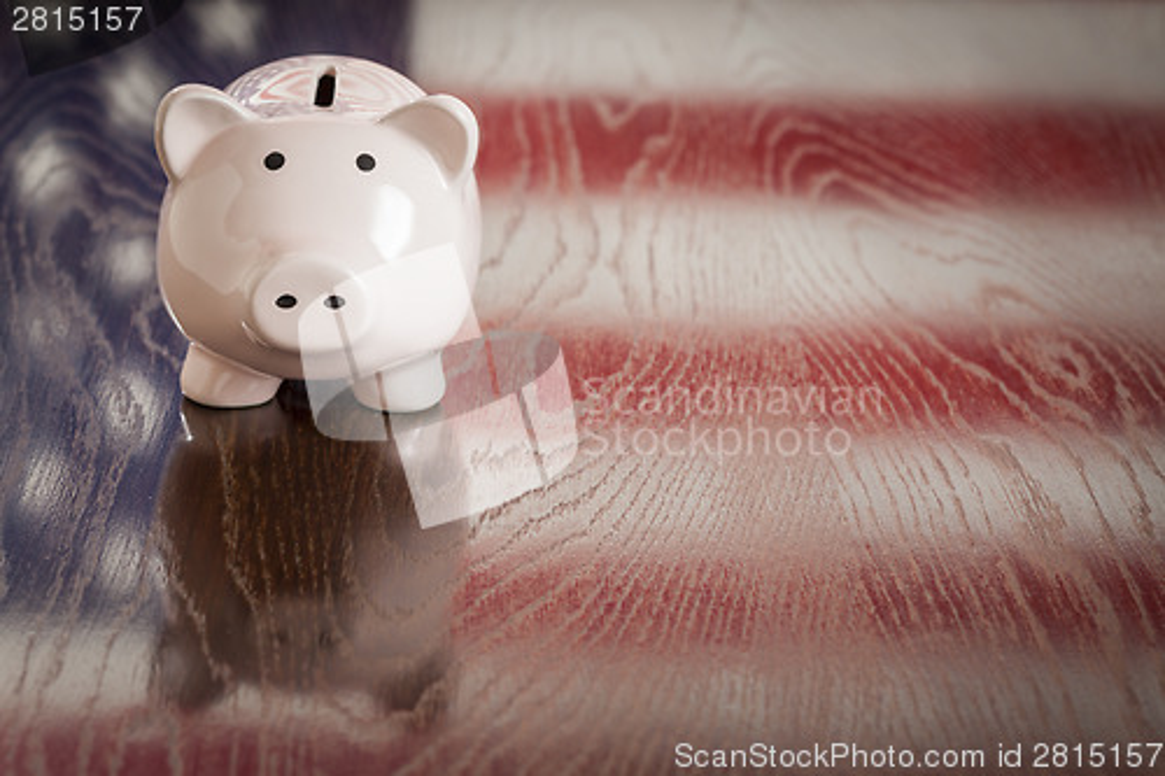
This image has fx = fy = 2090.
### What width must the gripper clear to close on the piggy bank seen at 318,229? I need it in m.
About 0.099 metres

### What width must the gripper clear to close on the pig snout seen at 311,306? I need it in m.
About 0.036 metres

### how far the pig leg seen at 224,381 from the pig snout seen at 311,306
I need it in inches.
About 2.8 inches

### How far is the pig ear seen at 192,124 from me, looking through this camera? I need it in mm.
About 646 millimetres

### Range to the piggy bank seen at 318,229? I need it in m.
About 0.632 metres

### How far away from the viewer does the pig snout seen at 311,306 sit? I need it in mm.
About 635 millimetres

